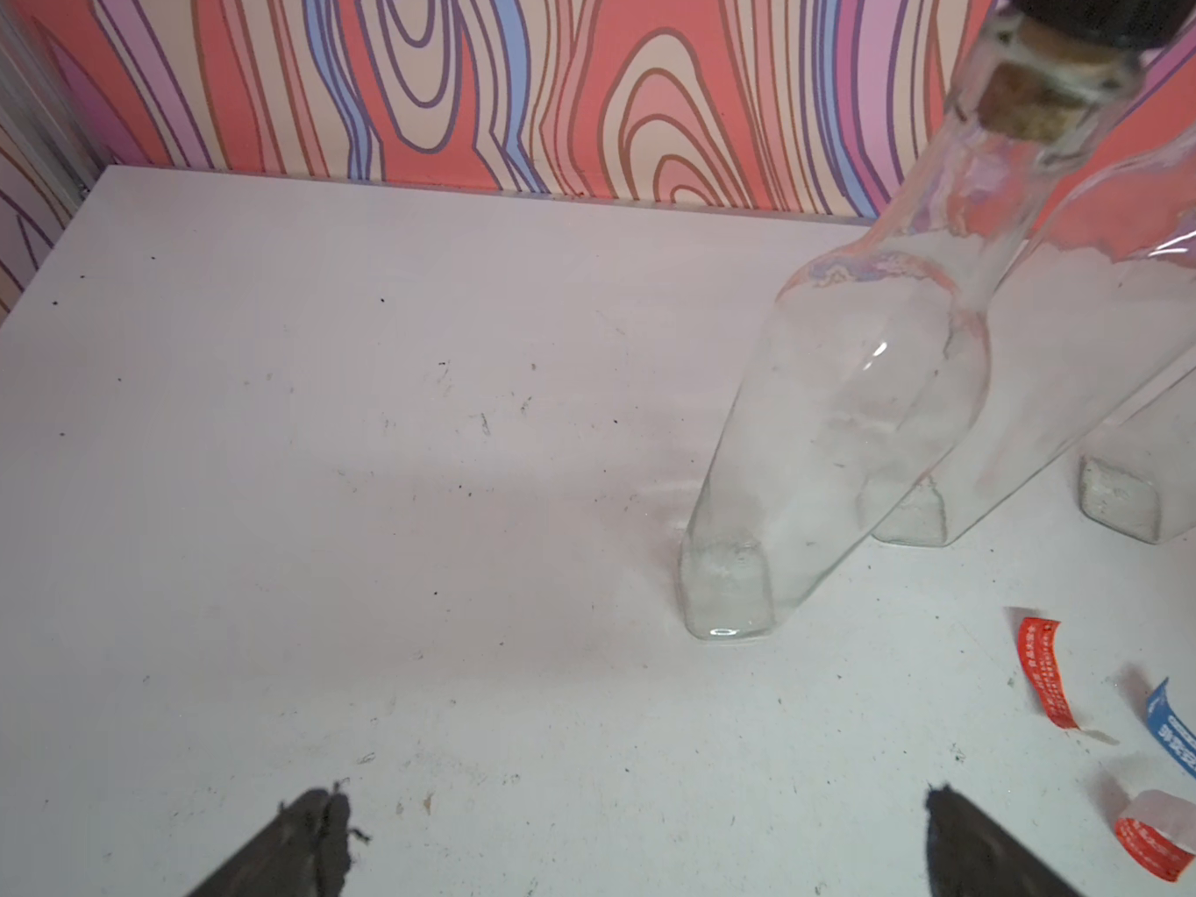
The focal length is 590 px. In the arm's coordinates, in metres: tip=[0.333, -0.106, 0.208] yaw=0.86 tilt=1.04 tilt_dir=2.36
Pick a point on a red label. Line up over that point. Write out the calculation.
Red label: at (1037, 629)
Going straight down, the gripper lands at: (571, 868)
Error right in the picture ≈ 0.255 m
Error up in the picture ≈ 0.109 m
Picture right, in the arm's axes = (cos(yaw), sin(yaw)) = (cos(0.86), sin(0.86)) = (0.652, 0.758)
Picture up, in the arm's axes = (-sin(yaw), cos(yaw)) = (-0.758, 0.652)
Move = error right * picture right + error up * picture up = 0.255 * (0.652, 0.758) + 0.109 * (-0.758, 0.652) = (0.084, 0.264) m
New position = tip + move = (0.333, -0.106) + (0.084, 0.264) = (0.417, 0.158) m
Length of the move = sqrt(0.084^2 + 0.264^2) = 0.277 m
Lined up before moving (within 0.02 m)? 0.277 >= 0.02, so no
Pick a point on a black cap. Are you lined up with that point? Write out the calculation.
Black cap: at (1125, 11)
Going straight down, the gripper lands at: (571, 868)
Error right in the picture ≈ 0.077 m
Error up in the picture ≈ 0.108 m
Picture right, in the arm's axes = (cos(yaw), sin(yaw)) = (cos(0.86), sin(0.86)) = (0.652, 0.758)
Picture up, in the arm's axes = (-sin(yaw), cos(yaw)) = (-0.758, 0.652)
Move = error right * picture right + error up * picture up = 0.077 * (0.652, 0.758) + 0.108 * (-0.758, 0.652) = (-0.032, 0.129) m
New position = tip + move = (0.333, -0.106) + (-0.032, 0.129) = (0.301, 0.023) m
Length of the move = sqrt((-0.032)^2 + 0.129^2) = 0.133 m
Lined up (within 0.02 m)? 0.133 >= 0.02, so no
